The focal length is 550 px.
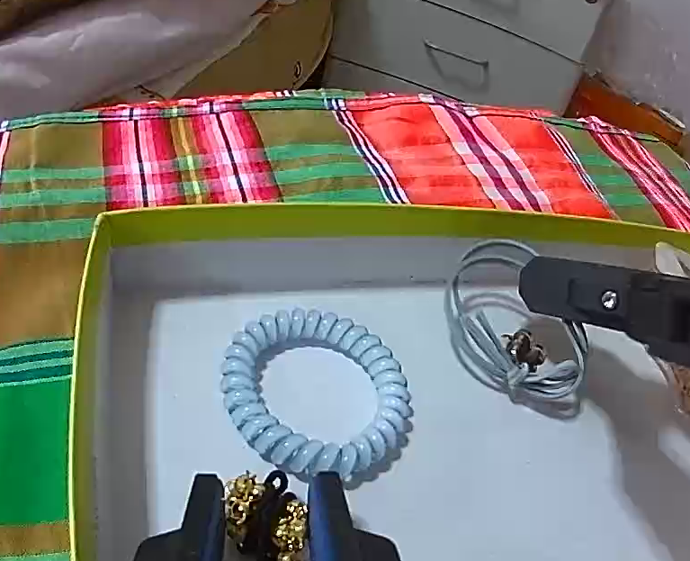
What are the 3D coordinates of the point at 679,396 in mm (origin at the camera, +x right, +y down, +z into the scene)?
(139, 42, 194)

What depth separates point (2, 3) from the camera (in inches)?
12.46

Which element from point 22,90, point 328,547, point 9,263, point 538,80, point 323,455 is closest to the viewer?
point 328,547

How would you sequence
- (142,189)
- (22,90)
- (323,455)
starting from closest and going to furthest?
(323,455)
(142,189)
(22,90)

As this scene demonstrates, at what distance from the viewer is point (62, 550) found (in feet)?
0.360

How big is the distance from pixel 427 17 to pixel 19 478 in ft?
2.680

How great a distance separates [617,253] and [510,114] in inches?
4.80

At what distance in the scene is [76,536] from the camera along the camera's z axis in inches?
3.36

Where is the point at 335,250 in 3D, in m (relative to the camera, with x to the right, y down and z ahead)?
(-0.003, -0.010, 0.177)

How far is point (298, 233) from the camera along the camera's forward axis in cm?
17.0

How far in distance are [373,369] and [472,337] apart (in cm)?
4.0

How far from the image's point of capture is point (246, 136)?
0.759 ft

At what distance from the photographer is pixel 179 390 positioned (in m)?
0.146

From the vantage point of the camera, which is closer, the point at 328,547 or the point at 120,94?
the point at 328,547

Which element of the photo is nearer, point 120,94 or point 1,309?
point 1,309

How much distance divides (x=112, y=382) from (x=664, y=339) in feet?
0.459

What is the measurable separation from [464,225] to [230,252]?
0.261 ft

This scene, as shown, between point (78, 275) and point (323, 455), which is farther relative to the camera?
point (78, 275)

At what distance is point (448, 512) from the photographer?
0.461 ft

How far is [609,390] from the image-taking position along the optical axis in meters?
0.188

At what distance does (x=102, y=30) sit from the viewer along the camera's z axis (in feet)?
1.240

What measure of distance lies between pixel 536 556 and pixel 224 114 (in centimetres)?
21.5

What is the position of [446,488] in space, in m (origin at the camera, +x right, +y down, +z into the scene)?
(0.030, 0.057, 0.146)
